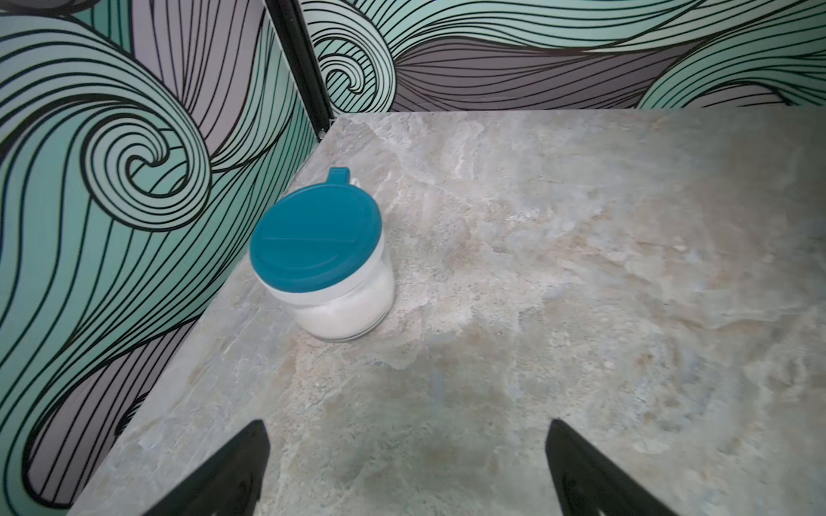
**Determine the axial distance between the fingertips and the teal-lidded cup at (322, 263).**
3.5 inches

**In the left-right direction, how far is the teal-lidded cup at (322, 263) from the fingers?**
left 1.9 inches

